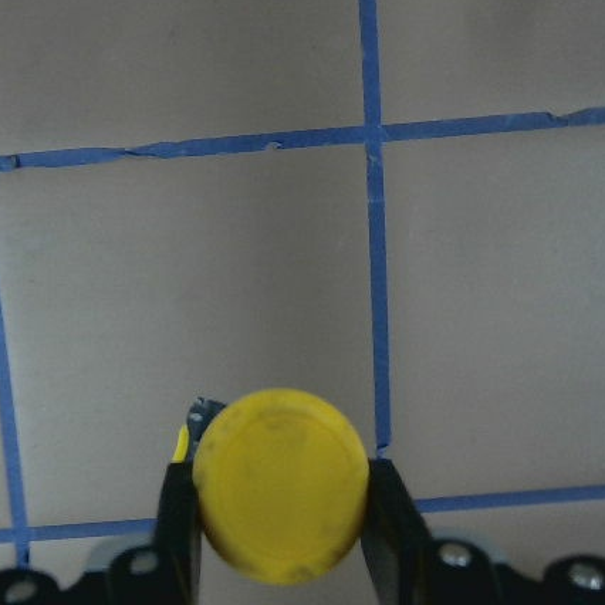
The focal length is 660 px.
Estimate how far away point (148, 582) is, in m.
0.107
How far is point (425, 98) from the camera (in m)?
0.388
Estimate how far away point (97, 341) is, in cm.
41.4
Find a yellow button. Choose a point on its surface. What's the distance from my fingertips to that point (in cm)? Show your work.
Where the fingertips would meet: at (278, 502), depth ≈ 16.0 cm
Yellow button: at (281, 466), depth ≈ 14.3 cm
Ahead = object depth − fingertip depth = 14.3 − 16.0 = -1.7 cm
Right of the fingertips ≈ -0.1 cm
Down from the fingertips ≈ -1.4 cm
Distance = √(ahead² + right² + down²) = √((-1.7)² + (-0.1)² + (-1.4)²) = 2.2 cm
